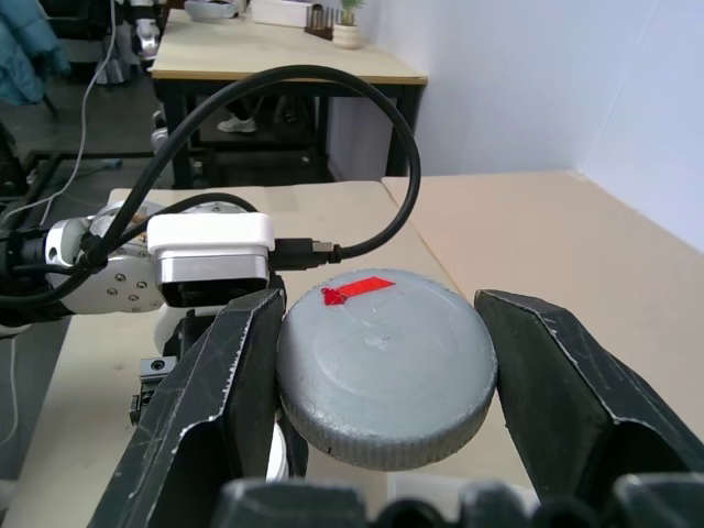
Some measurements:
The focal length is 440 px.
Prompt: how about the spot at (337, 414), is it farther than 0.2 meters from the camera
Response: No

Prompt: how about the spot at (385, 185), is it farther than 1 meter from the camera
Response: No

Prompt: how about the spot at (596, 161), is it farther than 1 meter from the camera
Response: No

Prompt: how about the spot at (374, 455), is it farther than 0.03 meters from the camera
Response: Yes

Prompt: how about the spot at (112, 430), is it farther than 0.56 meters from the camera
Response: No

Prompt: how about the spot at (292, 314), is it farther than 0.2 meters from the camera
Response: No

